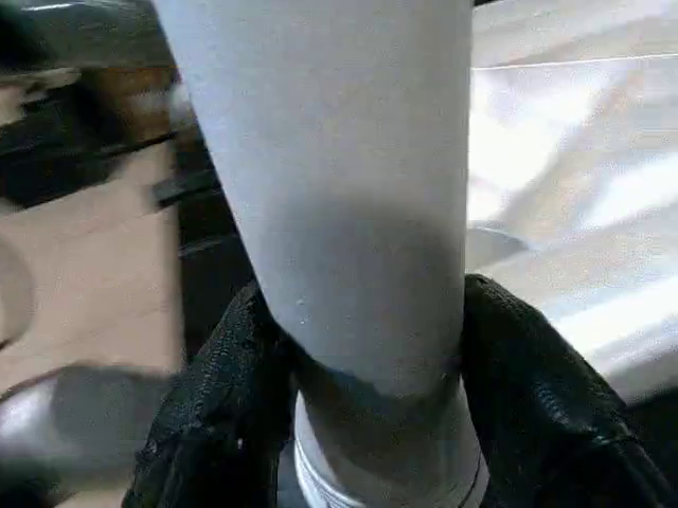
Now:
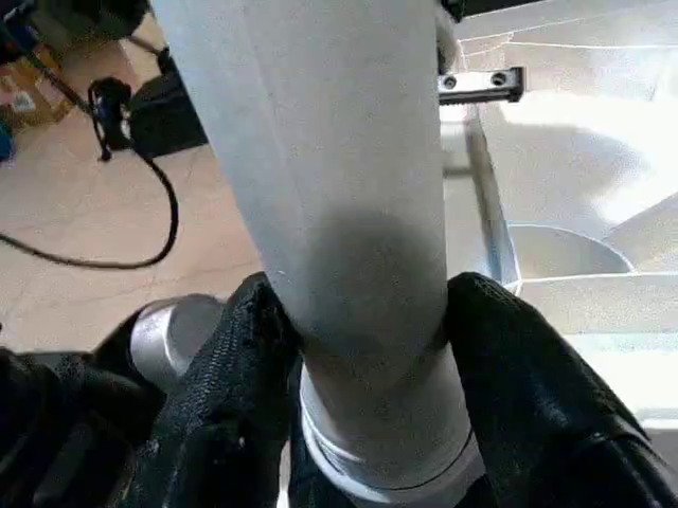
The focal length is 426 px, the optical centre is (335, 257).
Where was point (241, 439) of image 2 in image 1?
on the gripper
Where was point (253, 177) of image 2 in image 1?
on the gripper
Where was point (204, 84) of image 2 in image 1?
on the gripper
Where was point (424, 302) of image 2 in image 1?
on the gripper
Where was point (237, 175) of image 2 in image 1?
on the gripper
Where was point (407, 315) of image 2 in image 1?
on the gripper
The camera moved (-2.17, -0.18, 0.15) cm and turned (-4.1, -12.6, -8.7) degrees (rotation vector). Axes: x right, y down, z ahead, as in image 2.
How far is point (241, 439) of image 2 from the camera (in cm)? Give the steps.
Match in image 1: it moves with the camera, so can't triangulate
Depth by eye ≈ 6.6 cm
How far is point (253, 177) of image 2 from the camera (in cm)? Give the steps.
Match in image 1: it moves with the camera, so can't triangulate
Depth by eye ≈ 6.7 cm
